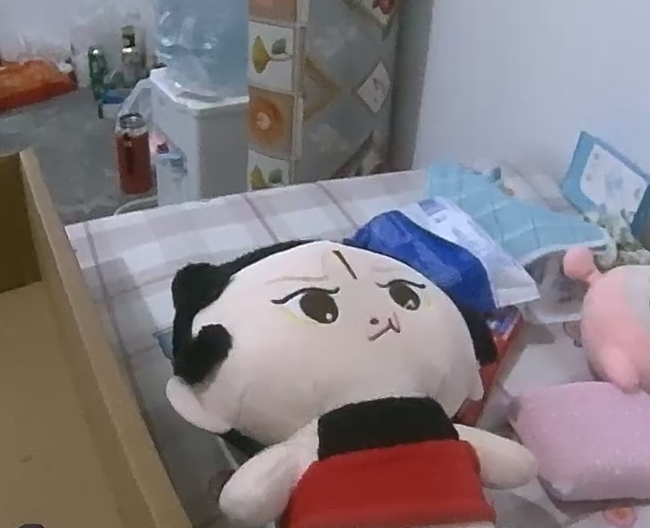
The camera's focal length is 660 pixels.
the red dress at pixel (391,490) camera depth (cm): 25.3
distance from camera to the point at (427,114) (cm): 90.3
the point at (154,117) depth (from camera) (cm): 118.5
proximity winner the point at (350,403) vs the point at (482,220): point at (350,403)
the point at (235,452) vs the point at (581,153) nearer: point at (235,452)
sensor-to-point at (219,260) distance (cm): 51.2
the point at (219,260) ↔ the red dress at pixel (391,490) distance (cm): 29.6
